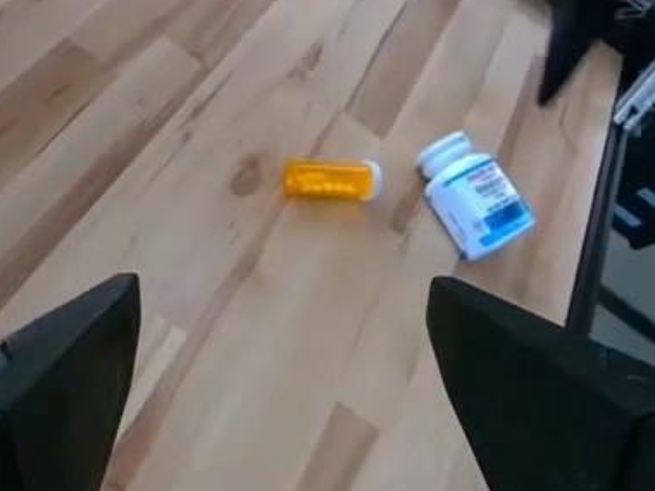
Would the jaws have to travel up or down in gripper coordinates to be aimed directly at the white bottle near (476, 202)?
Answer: down
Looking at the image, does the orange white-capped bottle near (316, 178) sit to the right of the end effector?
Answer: Yes.
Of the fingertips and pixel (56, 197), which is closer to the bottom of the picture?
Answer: The fingertips.
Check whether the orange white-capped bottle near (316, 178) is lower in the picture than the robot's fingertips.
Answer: No.
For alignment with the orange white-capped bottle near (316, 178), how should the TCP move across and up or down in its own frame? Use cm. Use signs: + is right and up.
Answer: 3.6, -5.3
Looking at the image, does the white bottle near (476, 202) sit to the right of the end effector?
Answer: Yes.
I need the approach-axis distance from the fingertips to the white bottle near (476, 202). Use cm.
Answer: 25.8
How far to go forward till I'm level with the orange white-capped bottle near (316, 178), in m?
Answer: 0.257
